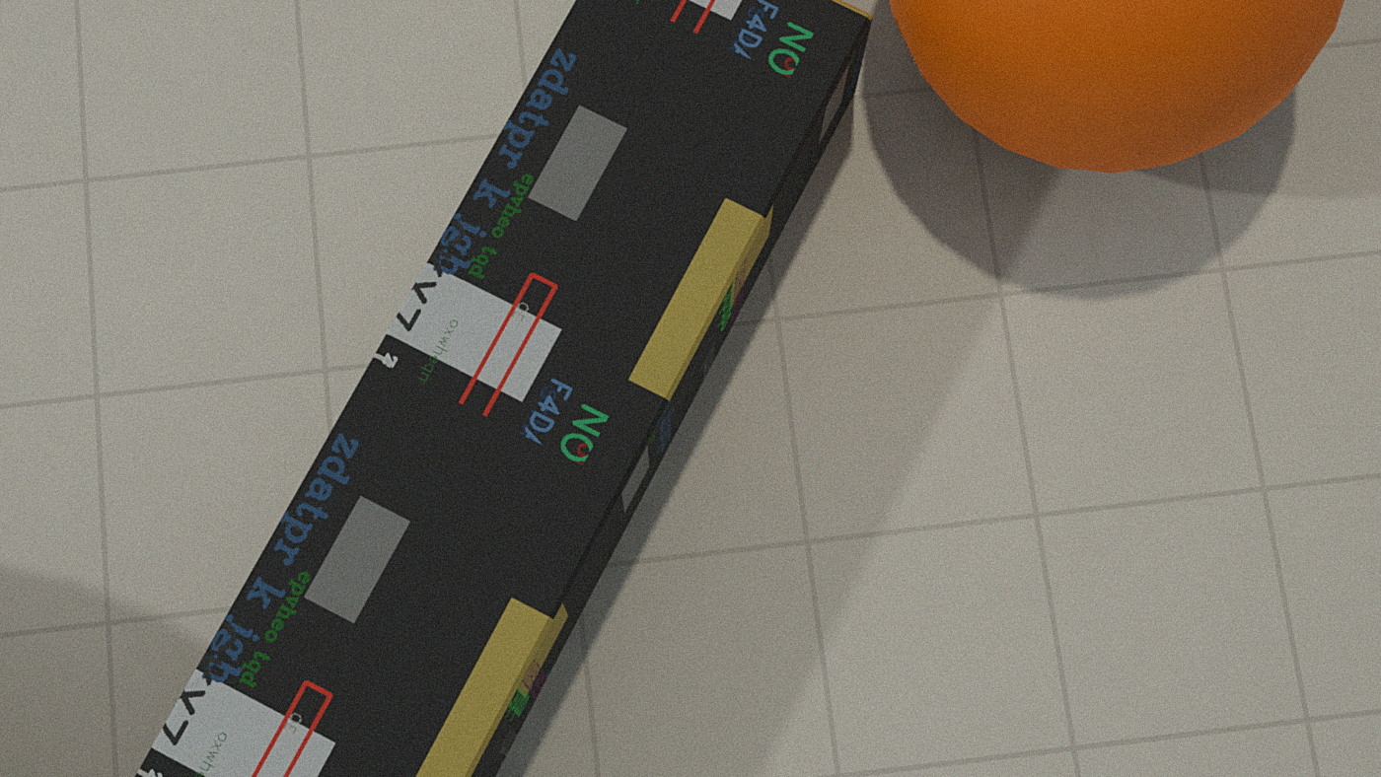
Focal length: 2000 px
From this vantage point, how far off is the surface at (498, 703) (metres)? Somewhere near 0.317 m.
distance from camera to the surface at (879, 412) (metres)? About 0.367 m.
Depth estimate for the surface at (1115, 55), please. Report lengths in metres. The camera is 0.318 m from the surface at (1115, 55).
